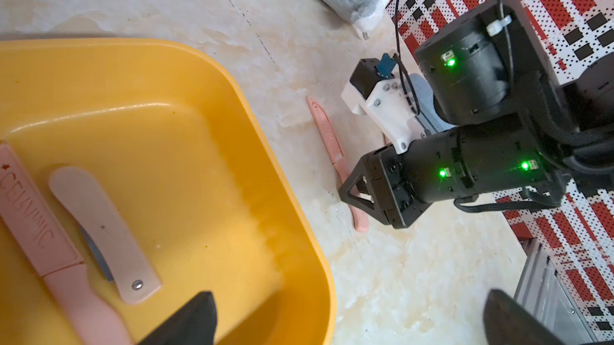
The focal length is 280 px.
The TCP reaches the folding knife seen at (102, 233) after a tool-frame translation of 16.4cm left, 4.5cm down and 8.0cm forward.
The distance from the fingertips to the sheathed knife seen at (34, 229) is 20.7cm.
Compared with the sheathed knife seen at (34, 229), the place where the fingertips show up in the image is lower.
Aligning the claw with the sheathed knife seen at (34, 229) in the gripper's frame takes 19.2cm left and 3.1cm down.
